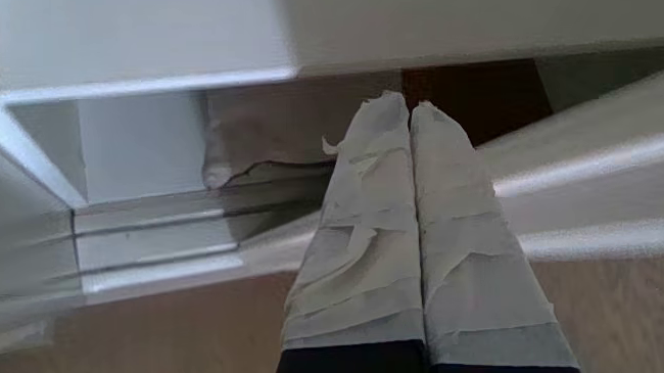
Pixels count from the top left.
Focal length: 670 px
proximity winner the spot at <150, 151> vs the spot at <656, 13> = spot at <656, 13>
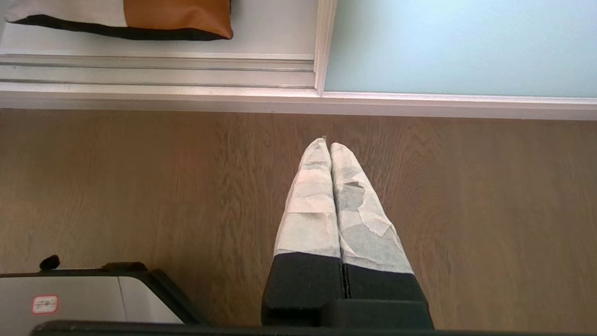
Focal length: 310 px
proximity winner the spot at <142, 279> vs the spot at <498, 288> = spot at <142, 279>
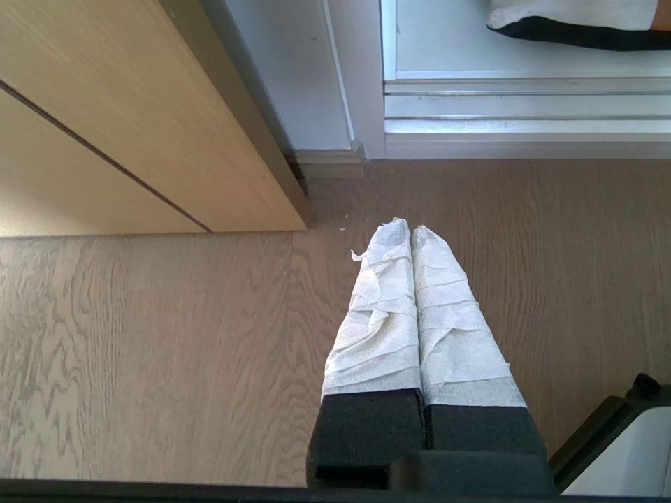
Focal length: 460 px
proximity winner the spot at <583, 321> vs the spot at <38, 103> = spot at <38, 103>
